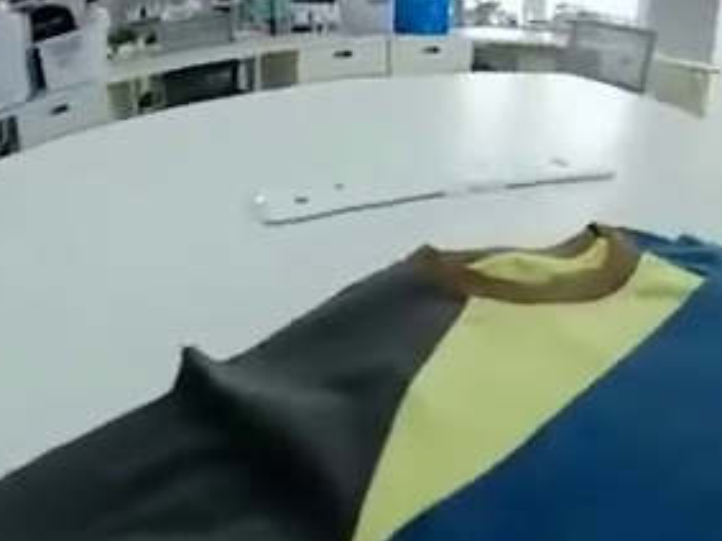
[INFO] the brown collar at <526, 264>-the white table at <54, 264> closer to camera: brown collar
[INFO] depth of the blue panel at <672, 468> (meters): 0.15
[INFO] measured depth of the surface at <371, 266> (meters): 0.29
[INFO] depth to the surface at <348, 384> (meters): 0.20
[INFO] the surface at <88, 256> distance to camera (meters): 0.34
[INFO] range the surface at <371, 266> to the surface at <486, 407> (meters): 0.13
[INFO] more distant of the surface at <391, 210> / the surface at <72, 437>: surface at <391, 210>
